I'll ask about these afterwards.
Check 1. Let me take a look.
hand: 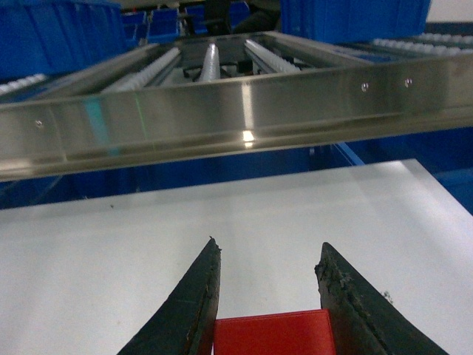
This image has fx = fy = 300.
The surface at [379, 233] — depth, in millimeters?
approx. 389 mm
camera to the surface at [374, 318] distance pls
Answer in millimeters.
approx. 67 mm
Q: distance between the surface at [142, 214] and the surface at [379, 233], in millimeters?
approx. 335 mm
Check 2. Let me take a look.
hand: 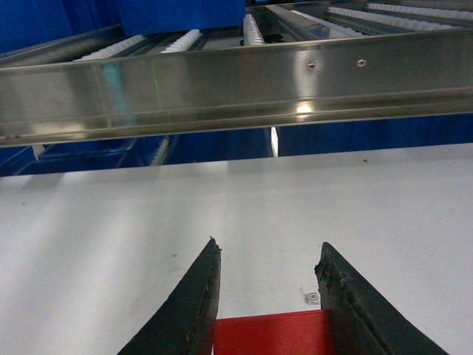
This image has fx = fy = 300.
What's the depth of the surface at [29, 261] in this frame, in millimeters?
approx. 359 mm
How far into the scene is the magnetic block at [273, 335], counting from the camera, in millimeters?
approx. 76 mm
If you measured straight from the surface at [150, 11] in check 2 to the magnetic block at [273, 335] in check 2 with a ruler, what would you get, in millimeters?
approx. 859 mm
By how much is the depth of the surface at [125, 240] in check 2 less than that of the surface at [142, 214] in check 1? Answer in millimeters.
75 mm
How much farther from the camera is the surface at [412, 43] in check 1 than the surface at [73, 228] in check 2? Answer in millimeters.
414 mm
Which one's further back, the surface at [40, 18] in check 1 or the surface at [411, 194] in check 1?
the surface at [40, 18] in check 1
